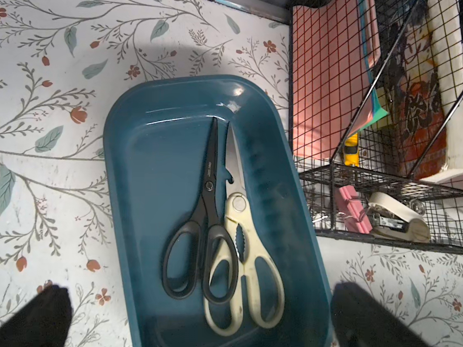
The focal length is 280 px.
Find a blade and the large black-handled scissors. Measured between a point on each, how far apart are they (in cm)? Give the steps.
Blade: pixel (235, 185), depth ≈ 30.0 cm
Large black-handled scissors: pixel (205, 227), depth ≈ 27.8 cm
Gap in the image plane ≈ 4.9 cm
Depth gap = 30.0 - 27.8 = 2.2 cm
Distance = sqrt(gap in the image plane^2 + depth gap^2) = sqrt(4.9^2 + 2.2^2) = 5.4 cm
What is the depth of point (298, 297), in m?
0.27
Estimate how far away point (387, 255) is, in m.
0.34
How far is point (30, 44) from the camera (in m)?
0.29
